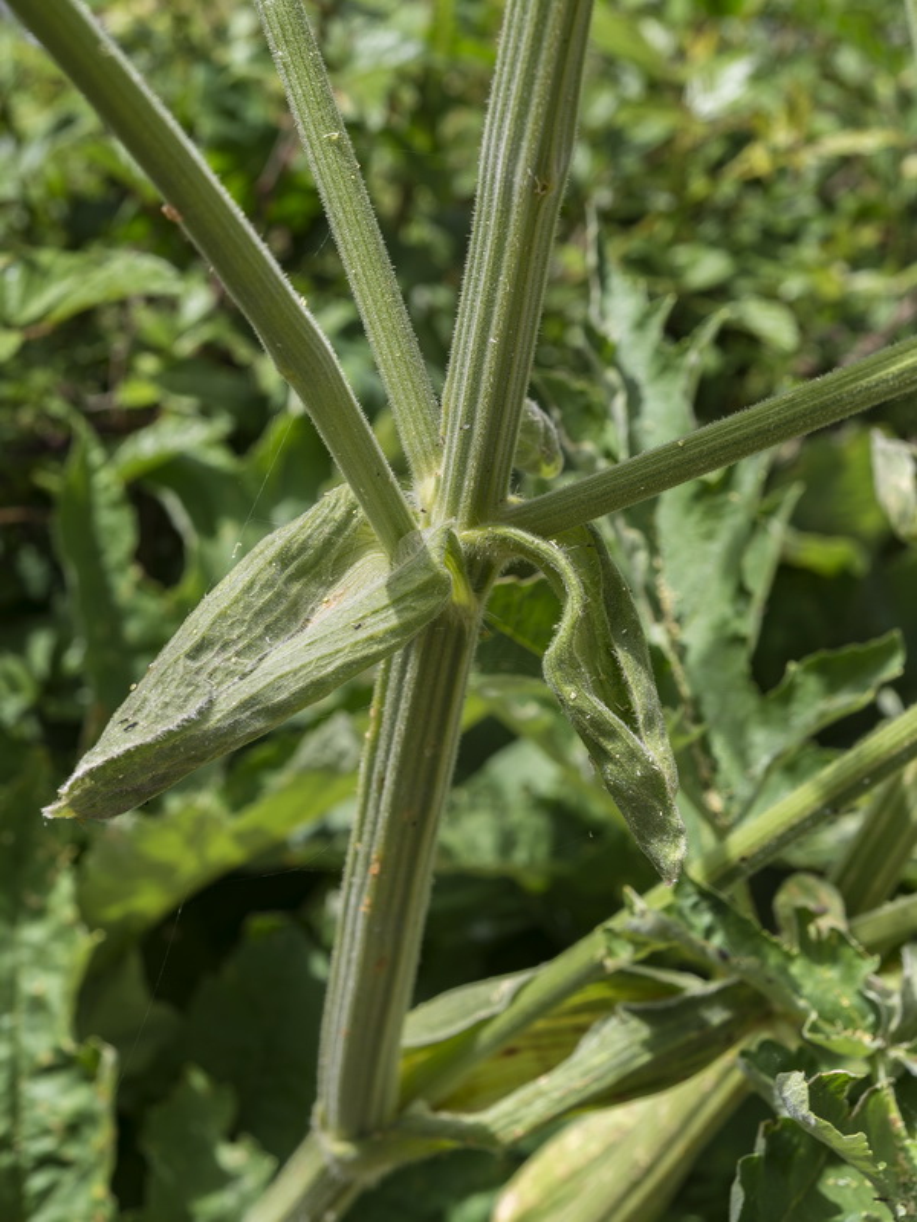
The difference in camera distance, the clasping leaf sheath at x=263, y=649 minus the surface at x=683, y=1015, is -3.7in.
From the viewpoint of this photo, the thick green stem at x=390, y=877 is 14.9in away.
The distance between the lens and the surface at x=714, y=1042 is 16.4in.
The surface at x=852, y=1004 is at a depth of 15.5in.
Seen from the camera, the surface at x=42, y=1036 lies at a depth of 19.7in.
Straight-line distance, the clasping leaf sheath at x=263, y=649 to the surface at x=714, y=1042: 5.8in.
